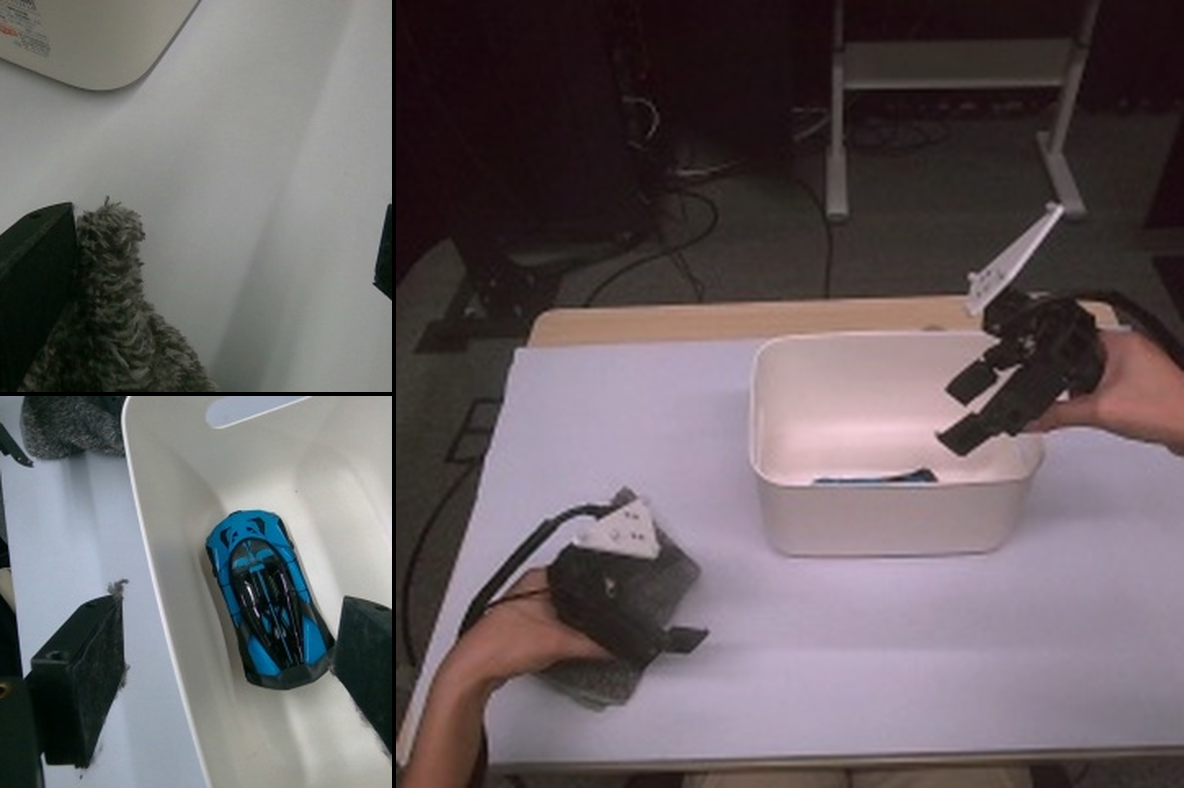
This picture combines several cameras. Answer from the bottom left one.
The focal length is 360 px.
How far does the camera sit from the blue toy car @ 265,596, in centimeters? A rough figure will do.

26 cm

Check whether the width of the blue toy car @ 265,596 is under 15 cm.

yes

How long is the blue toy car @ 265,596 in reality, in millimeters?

147 mm

